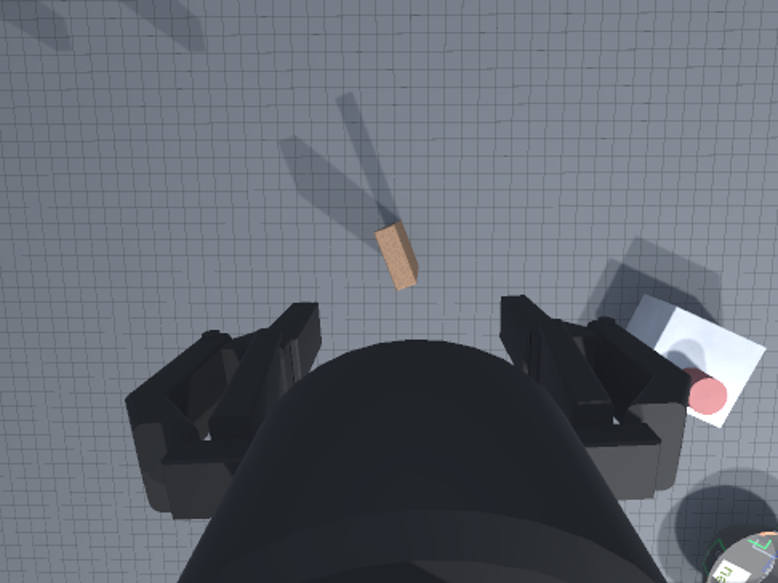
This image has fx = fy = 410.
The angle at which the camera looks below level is 77°.
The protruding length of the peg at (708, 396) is 2 centimeters.
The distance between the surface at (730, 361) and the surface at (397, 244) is 25 centimeters.
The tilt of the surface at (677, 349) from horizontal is 0°.
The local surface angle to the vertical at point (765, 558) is 89°.
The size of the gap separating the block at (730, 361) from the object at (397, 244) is 17 centimeters.
